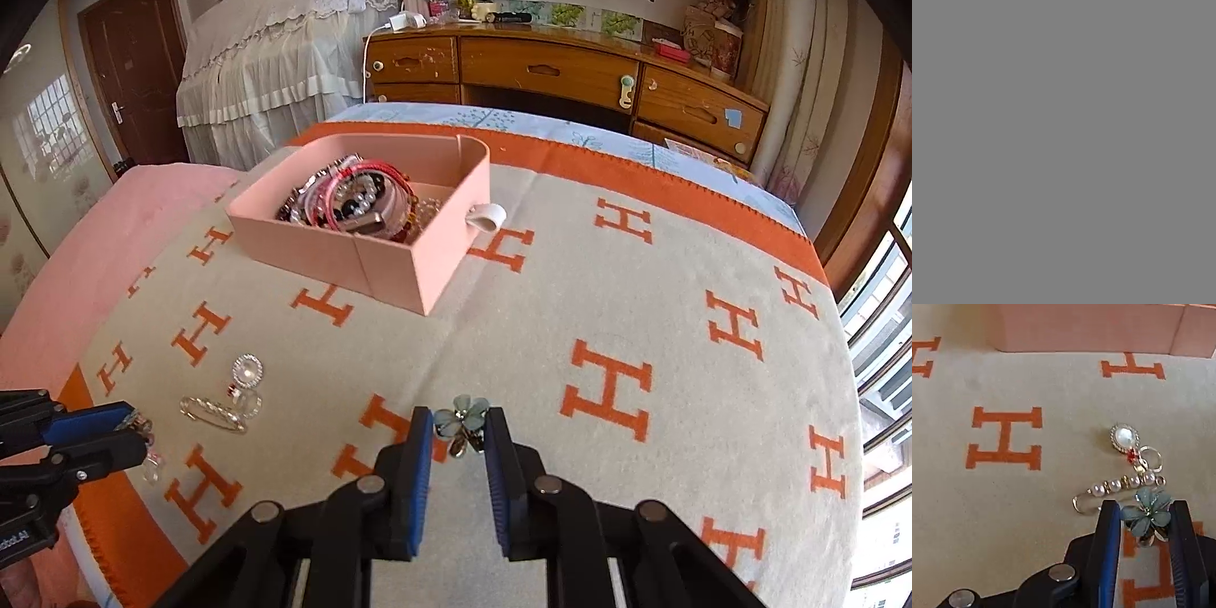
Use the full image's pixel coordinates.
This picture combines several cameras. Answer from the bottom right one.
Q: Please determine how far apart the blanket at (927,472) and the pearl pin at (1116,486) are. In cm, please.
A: About 11.4 cm.
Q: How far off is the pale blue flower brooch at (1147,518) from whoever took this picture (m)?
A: I'd say 0.131 m.
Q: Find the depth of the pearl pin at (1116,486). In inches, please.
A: 7.0 in, roughly.
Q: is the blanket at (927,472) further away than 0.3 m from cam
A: No
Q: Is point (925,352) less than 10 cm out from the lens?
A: No
